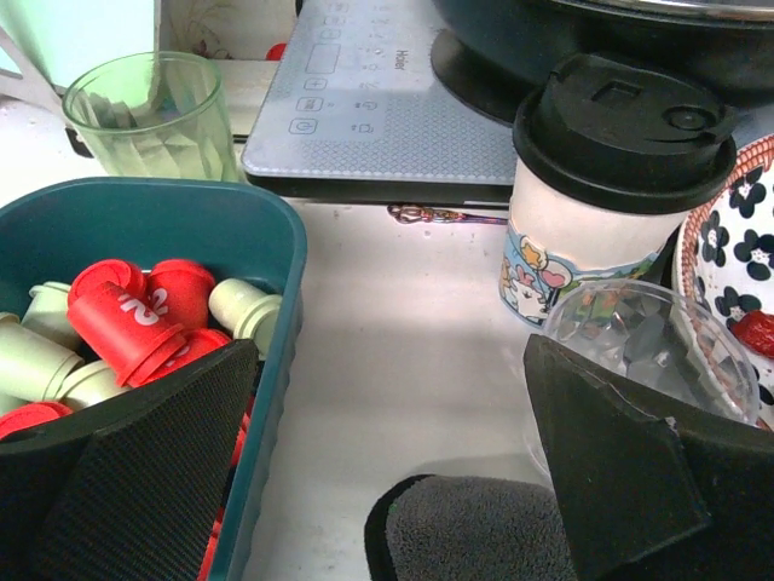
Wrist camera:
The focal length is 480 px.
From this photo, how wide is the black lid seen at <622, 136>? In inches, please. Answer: 3.4
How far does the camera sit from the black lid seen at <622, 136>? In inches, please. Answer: 6.9
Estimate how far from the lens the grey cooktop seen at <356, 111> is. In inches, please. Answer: 12.4
